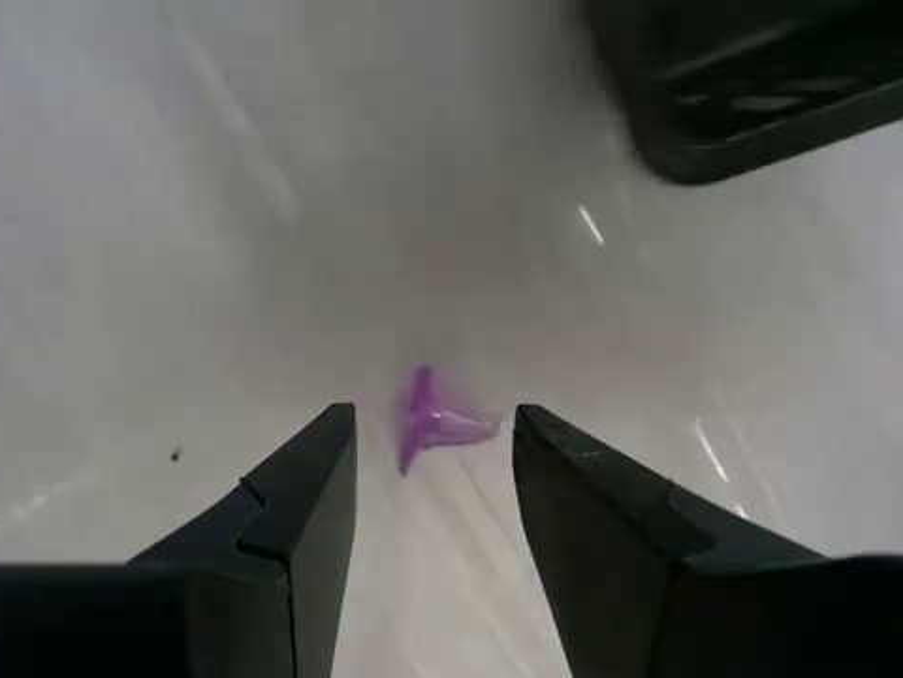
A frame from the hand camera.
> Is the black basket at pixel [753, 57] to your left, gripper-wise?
No.
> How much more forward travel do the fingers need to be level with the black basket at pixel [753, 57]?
27 millimetres.
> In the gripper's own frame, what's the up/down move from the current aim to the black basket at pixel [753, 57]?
64 millimetres up.
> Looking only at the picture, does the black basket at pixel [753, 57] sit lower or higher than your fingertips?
Higher.
